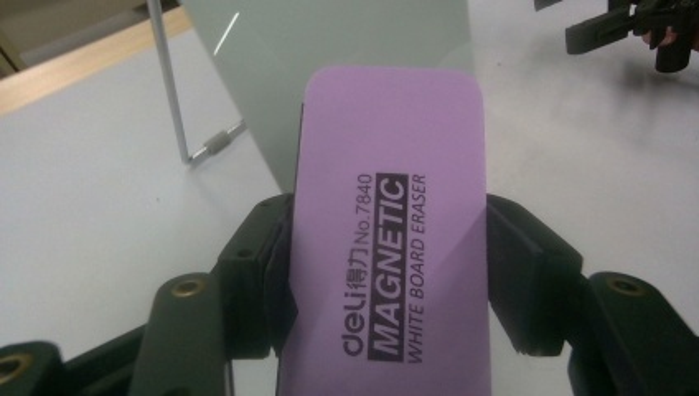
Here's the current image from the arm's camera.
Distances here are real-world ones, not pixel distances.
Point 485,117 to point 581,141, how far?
7.7 centimetres.
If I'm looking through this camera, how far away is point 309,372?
8.2 centimetres.
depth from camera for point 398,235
8.7 centimetres.
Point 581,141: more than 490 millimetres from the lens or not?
No.
